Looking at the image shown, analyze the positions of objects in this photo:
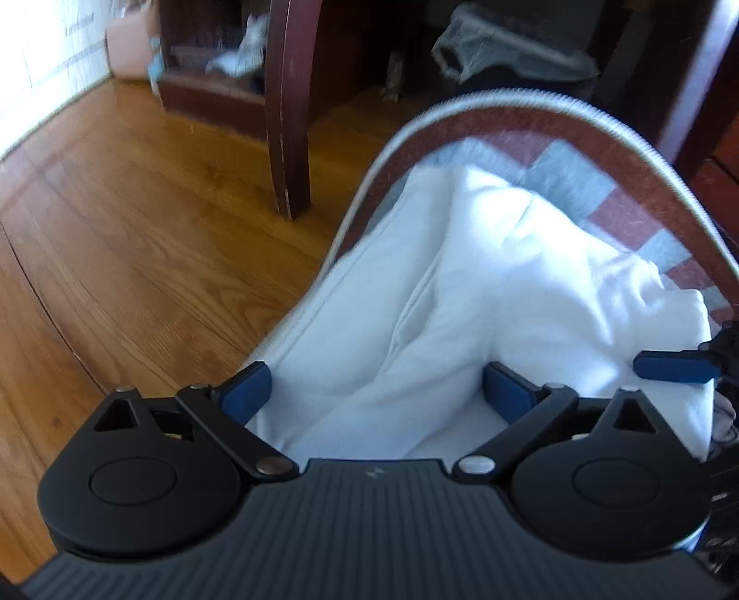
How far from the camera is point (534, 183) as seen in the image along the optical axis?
23.7cm

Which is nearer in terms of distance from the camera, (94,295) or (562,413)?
(562,413)

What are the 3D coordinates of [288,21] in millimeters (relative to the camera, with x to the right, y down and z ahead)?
(-79, -253, 241)

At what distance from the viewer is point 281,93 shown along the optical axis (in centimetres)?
29.9

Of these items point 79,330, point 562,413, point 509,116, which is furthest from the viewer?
point 79,330

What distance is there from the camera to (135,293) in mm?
352

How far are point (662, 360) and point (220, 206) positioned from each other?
1.608ft

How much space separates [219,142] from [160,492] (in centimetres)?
59.2

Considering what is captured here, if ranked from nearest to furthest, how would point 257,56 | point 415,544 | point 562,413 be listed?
point 415,544 → point 562,413 → point 257,56

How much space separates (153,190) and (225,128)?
0.177 meters

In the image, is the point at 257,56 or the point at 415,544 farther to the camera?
the point at 257,56

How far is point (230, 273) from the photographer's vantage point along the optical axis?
377mm

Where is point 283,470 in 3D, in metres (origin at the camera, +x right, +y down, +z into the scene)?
(-0.018, 0.036, 0.063)

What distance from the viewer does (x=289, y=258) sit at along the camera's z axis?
0.394m

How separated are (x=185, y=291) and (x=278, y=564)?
38.0 cm

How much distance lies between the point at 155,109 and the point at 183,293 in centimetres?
54.8

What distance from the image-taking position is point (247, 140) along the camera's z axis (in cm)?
51.6

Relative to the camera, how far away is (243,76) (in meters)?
0.487

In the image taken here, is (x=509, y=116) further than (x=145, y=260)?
No

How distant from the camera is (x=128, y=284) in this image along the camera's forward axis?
14.07 inches

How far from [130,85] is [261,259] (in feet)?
2.787

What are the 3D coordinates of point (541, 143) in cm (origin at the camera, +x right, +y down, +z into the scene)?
(11.9, -10.8, 21.1)

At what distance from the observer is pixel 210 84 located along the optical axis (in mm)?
481
